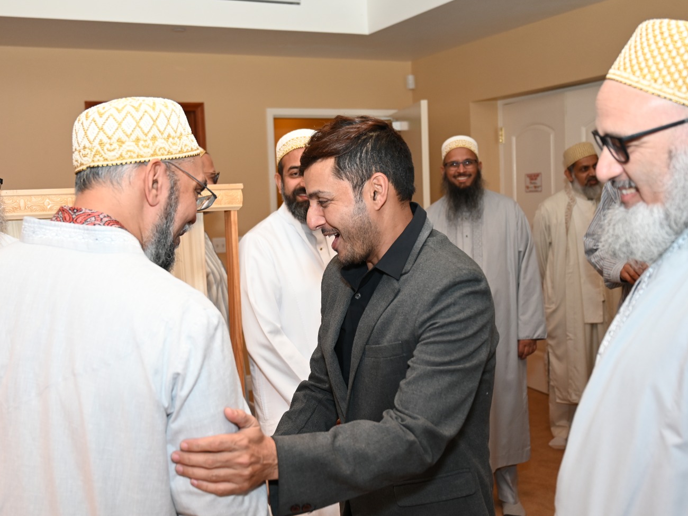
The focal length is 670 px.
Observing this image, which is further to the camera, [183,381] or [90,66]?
[90,66]

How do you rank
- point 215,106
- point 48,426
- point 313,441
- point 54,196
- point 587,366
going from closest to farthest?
point 48,426
point 313,441
point 54,196
point 587,366
point 215,106

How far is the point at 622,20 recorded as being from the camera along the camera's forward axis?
4.44 meters

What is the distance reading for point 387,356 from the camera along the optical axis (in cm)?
145

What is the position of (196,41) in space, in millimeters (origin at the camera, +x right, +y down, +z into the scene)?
(-1180, -1726, 5298)

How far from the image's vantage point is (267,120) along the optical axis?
6024mm

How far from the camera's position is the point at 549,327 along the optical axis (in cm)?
486

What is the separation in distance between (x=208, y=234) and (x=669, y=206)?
497cm

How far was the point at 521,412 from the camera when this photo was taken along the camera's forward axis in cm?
374

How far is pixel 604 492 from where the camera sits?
3.70 feet

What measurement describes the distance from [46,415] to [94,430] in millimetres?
83

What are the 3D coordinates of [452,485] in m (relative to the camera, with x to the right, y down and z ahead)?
(0.23, 0.49, 1.47)

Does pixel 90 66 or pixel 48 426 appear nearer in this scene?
pixel 48 426

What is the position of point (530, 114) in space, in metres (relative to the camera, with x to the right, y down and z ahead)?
(1.54, -1.19, 5.63)

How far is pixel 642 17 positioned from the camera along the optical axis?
431cm

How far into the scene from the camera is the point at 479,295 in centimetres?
143

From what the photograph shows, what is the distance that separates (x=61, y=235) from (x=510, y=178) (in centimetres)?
523

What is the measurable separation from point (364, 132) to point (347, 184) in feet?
0.43

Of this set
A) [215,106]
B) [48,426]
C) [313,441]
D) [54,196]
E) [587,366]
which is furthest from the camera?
[215,106]

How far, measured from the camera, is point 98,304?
3.50 feet

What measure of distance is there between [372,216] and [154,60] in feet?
15.1

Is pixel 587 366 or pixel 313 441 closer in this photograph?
pixel 313 441

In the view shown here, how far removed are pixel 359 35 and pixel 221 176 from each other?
66.2 inches
